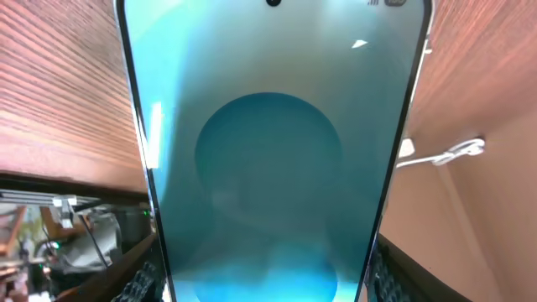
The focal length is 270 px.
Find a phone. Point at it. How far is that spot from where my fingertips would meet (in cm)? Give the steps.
Where the fingertips would meet: pixel (266, 247), depth ~ 9.5 cm
Phone: pixel (273, 80), depth ~ 6.5 cm
Forward = object depth - fingertip depth = 6.5 - 9.5 = -3.0 cm
Right of the fingertips ~ 0.2 cm
Down from the fingertips ~ -5.1 cm
Distance = sqrt(forward**2 + right**2 + down**2) = sqrt((-3.0)**2 + 0.2**2 + (-5.1)**2) = 5.9 cm
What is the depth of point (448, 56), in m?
0.257
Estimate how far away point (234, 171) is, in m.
0.077
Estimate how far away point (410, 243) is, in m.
0.855
